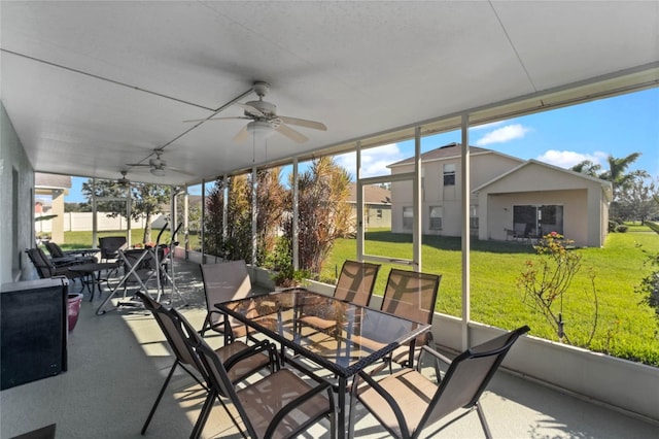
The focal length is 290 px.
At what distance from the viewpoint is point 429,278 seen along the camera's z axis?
8.94 ft

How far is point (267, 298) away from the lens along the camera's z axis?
3117 mm

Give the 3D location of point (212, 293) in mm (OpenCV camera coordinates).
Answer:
(-1302, 820, 3256)

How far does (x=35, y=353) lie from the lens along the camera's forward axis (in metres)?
2.65

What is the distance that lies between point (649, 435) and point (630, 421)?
144mm

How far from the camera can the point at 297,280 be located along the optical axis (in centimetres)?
471

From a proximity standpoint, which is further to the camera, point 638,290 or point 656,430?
point 638,290

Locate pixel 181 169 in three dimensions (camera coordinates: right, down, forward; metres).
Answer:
(-3.86, -1.31, 7.64)

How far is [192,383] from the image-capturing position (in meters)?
2.62

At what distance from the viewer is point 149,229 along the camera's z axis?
400 inches

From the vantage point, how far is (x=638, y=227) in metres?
2.49

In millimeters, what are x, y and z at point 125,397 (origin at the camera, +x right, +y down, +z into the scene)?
(-1682, 1462, 2406)

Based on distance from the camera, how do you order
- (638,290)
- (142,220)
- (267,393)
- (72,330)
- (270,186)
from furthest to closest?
(142,220) → (270,186) → (72,330) → (638,290) → (267,393)

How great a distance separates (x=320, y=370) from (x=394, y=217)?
2.23 metres

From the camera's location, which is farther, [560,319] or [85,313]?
[85,313]

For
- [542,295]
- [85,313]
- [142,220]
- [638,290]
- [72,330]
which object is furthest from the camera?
[142,220]

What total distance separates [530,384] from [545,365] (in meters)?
0.22

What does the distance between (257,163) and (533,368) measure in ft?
19.4

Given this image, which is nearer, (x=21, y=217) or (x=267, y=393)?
(x=267, y=393)

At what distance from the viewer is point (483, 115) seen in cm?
329

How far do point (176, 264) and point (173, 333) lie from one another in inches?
308

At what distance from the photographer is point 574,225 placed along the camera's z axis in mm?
2883

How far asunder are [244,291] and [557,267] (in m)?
3.40
